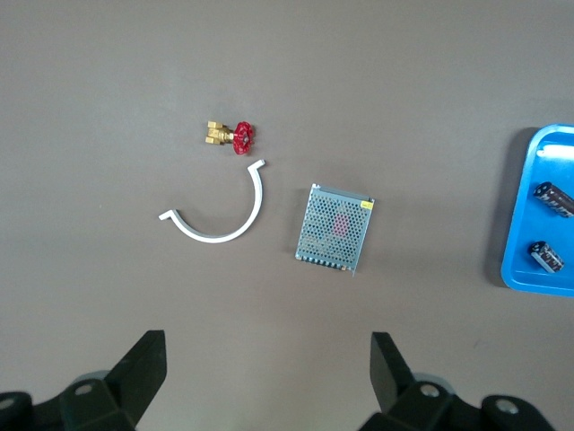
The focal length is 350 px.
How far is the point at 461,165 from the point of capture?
22.00 inches

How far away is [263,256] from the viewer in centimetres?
60.4

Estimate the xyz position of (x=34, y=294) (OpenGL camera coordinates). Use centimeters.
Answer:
(-47.5, -14.1, -64.1)

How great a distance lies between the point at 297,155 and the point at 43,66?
0.445 m

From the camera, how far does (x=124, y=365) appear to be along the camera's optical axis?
0.393 feet

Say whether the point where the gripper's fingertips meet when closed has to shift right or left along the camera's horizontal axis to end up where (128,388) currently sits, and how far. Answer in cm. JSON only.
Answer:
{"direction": "left", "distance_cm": 4.5}

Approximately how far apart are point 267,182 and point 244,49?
213 mm

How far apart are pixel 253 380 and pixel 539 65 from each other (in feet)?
2.323

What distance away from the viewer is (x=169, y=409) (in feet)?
2.187

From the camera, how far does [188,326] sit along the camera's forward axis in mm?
634

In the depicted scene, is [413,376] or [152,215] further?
[152,215]

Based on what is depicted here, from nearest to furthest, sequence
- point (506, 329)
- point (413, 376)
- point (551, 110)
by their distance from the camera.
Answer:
1. point (413, 376)
2. point (551, 110)
3. point (506, 329)

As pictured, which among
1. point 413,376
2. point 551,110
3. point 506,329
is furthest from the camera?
point 506,329

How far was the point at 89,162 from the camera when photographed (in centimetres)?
59.3

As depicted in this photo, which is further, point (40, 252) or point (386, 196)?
point (40, 252)

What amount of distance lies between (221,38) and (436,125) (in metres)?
0.367

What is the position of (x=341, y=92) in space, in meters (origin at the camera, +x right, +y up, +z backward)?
(0.081, 0.202, -0.550)

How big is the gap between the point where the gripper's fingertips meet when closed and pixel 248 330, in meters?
0.490

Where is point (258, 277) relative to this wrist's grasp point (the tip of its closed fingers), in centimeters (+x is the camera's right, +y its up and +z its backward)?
(-4.4, -3.9, -44.7)

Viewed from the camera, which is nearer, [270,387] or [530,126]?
[530,126]

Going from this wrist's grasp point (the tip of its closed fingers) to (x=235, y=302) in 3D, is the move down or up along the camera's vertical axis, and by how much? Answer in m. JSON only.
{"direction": "down", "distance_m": 0.086}

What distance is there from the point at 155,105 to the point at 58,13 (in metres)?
0.207

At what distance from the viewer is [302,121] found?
562mm

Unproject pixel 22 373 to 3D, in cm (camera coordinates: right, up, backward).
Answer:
(-51.9, -30.0, -67.0)

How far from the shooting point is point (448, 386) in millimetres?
626

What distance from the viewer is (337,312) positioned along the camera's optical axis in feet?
2.013

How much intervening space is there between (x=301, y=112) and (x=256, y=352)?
0.430m
